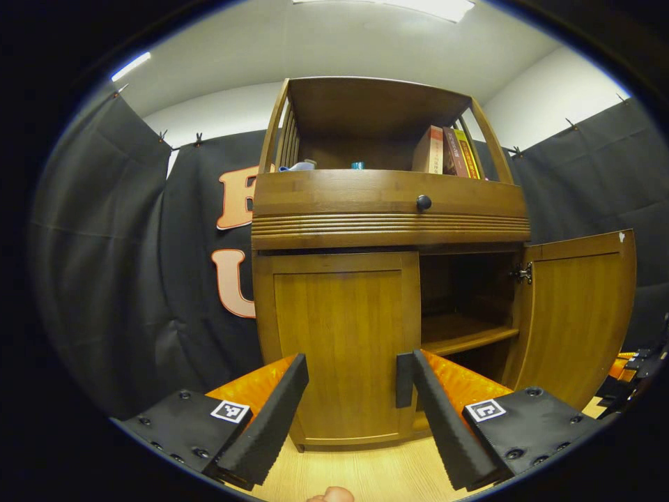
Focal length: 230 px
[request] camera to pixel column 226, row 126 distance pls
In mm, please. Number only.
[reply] 1412
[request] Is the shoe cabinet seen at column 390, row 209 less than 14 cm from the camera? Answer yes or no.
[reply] No.
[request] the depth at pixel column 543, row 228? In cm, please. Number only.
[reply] 85.5
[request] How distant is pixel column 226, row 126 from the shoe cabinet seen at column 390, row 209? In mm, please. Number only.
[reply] 1822
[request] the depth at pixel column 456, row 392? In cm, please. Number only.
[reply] 7.9
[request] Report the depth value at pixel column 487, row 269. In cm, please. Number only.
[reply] 49.3
